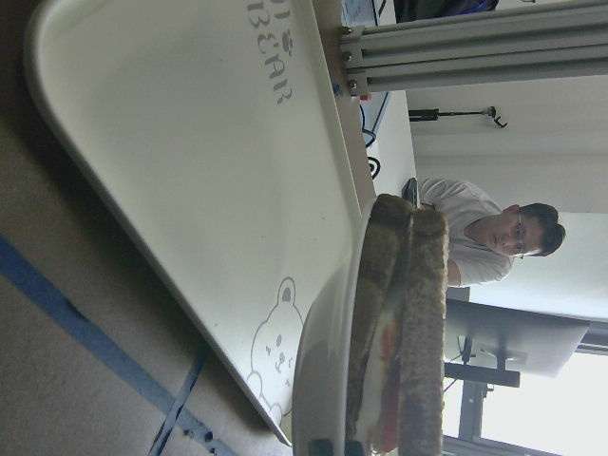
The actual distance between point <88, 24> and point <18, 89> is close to 1.7 inches.
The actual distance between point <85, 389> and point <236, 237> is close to 4.9 inches.
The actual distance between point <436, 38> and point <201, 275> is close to 12.1 inches.
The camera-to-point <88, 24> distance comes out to 7.1 inches.
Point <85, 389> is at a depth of 7.6 inches.
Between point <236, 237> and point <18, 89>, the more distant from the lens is point <236, 237>.
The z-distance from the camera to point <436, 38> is 15.8 inches.
